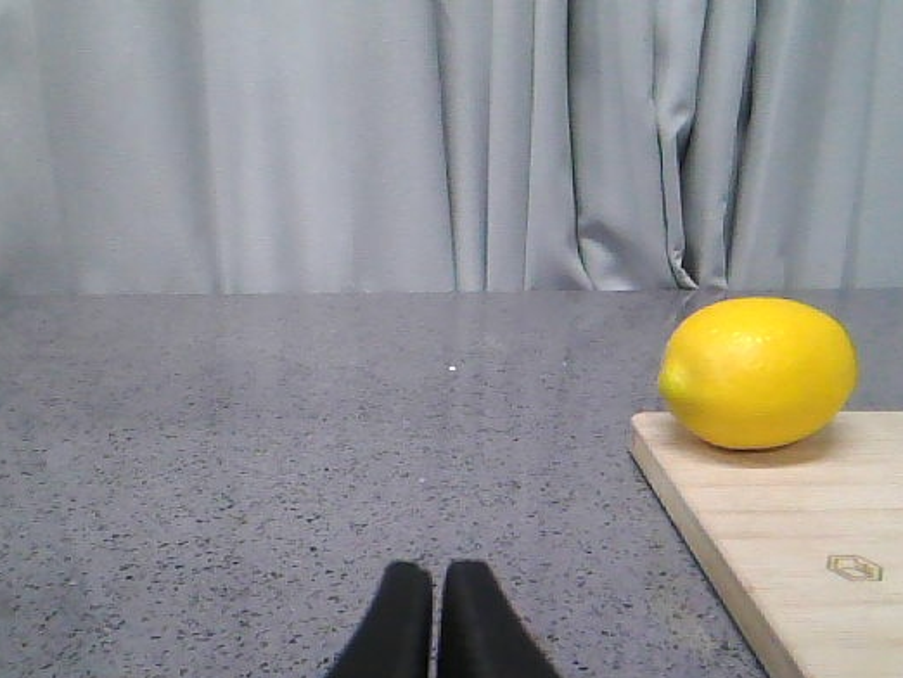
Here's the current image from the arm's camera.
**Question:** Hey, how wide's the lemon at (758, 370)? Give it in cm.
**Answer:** 8.1 centimeters.

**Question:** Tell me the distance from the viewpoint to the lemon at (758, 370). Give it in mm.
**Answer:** 340 millimeters.

